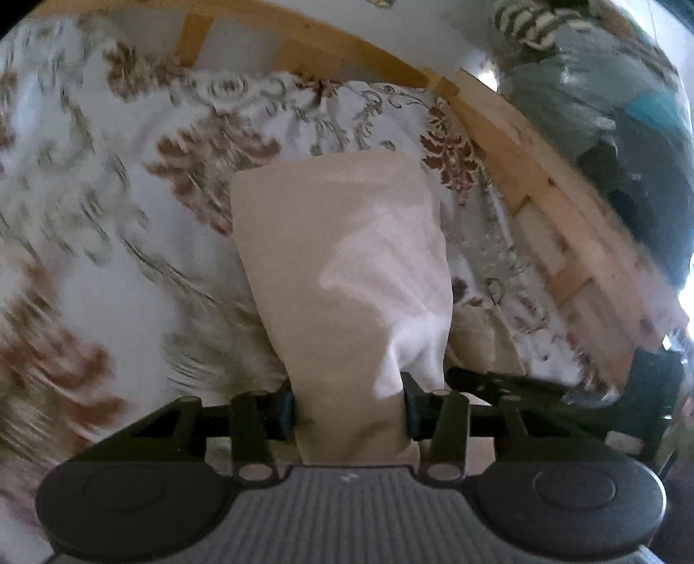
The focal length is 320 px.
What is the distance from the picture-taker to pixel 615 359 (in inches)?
16.06

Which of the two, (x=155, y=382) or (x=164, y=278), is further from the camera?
(x=164, y=278)

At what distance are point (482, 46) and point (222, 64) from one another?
2.111 feet

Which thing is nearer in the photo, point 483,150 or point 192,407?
point 192,407

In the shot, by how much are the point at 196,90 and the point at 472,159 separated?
1.607ft

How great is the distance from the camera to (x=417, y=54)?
1.889ft

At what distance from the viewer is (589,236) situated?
0.434m

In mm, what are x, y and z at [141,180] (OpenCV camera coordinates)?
(-205, -118, 252)

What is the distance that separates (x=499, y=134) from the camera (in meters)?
0.538

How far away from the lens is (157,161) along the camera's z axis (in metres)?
0.273

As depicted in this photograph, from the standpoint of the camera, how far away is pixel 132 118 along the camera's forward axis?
271mm

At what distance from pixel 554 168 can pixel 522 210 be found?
0.359 ft

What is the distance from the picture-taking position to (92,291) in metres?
0.180

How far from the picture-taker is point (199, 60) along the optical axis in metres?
0.379

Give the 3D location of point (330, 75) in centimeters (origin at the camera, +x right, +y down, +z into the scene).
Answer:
(-3.9, -42.6, 50.2)

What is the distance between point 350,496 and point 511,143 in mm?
661

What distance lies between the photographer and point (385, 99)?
485 mm

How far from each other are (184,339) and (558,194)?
59.2 cm

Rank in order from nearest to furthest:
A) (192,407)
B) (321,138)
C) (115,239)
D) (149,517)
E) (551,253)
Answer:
(149,517), (192,407), (115,239), (321,138), (551,253)

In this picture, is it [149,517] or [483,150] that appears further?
[483,150]

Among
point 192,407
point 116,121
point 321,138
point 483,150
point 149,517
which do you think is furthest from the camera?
point 483,150

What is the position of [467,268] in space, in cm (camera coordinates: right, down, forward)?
(15.8, -4.5, 41.6)

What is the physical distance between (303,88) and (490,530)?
58.0 cm
